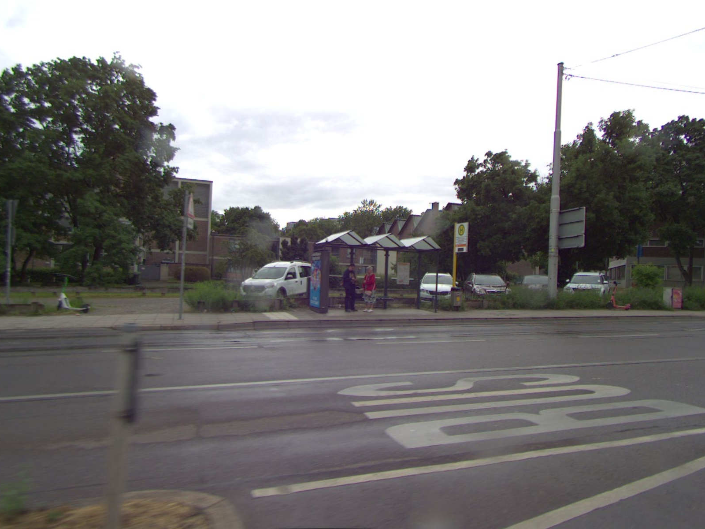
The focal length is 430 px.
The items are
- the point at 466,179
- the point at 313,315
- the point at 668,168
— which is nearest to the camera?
the point at 313,315

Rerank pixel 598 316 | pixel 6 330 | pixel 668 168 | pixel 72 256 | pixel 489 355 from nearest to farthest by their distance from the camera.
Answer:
1. pixel 489 355
2. pixel 6 330
3. pixel 598 316
4. pixel 72 256
5. pixel 668 168

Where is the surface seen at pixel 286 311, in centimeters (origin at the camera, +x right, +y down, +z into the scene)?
(-228, 153, 1471)

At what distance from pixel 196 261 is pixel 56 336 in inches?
2558

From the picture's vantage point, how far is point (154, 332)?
11.2 m

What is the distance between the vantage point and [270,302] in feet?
50.9

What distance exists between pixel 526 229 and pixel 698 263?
31070 millimetres

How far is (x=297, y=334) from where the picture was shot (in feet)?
35.8

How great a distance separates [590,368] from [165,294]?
20.4m

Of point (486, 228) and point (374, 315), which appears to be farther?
point (486, 228)

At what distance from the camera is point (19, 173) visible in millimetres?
30221

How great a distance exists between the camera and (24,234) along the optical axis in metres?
27.8

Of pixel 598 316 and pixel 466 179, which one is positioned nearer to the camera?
pixel 598 316

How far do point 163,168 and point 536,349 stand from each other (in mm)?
33047

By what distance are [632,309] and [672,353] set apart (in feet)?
36.5

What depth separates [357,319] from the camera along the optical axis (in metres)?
13.5

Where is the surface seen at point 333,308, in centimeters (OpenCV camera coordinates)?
(-72, 158, 1611)

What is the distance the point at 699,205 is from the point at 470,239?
2141 centimetres

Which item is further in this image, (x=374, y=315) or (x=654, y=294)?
(x=654, y=294)

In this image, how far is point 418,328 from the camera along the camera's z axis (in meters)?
12.5

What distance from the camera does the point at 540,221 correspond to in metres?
32.6

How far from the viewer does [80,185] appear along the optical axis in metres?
31.6

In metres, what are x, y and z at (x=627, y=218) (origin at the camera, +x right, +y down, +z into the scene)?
(19.49, -3.12, 32.08)
